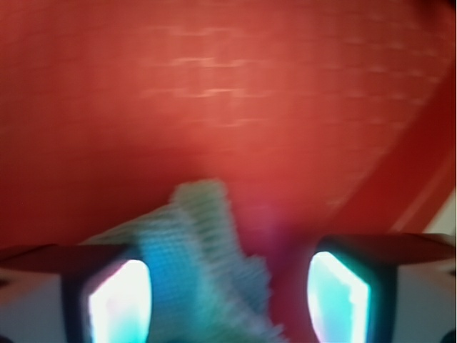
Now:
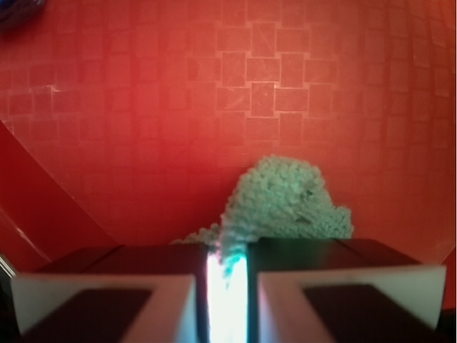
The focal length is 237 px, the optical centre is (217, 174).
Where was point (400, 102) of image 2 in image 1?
moved
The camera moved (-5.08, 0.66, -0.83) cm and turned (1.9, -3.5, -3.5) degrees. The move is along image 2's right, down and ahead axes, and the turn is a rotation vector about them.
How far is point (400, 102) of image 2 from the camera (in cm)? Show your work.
Same point in image 1: it moved, so can't triangulate
Estimated depth ≈ 7.2 cm
